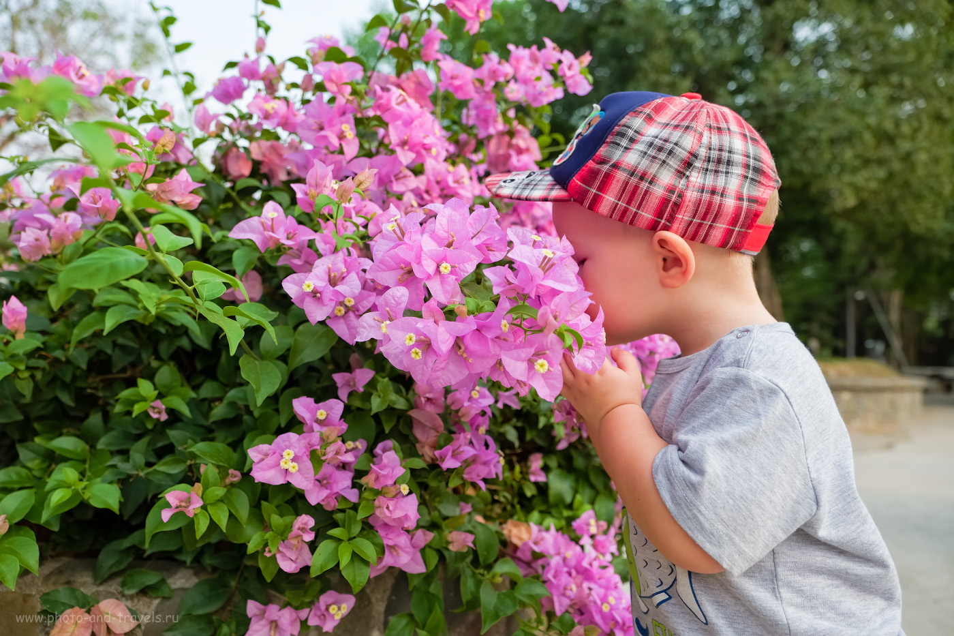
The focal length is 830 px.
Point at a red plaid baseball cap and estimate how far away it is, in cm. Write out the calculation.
Pixel: (662, 169)
Opposite edges: (488, 178), (779, 180)
Span in pixels = sqrt((779 - 488)^2 + (180 - 178)^2) = 291 px
Real span: about 24.0 cm
Depth = focal length * real span / span in pixels = 830 * 24.0 / 291 = 68.5 cm
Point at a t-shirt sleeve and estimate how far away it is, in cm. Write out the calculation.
Pixel: (736, 468)
Opposite edges: (732, 367), (741, 571)
Span in pixels = sqrt((741 - 732)^2 + (571 - 367)^2) = 204 px
Real span: about 14.6 cm
Depth = focal length * real span / span in pixels = 830 * 14.6 / 204 = 59.4 cm
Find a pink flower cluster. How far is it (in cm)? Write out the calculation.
Pixel: (300, 449)
Opposite edges: (253, 478), (362, 440)
Span in pixels = sqrt((362 - 253)^2 + (478 - 440)^2) = 115 px
Real span: about 9.2 cm
Depth = focal length * real span / span in pixels = 830 * 9.2 / 115 = 66.4 cm
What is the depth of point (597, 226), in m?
0.70
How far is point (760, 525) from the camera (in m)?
0.59
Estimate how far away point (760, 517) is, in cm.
58.7
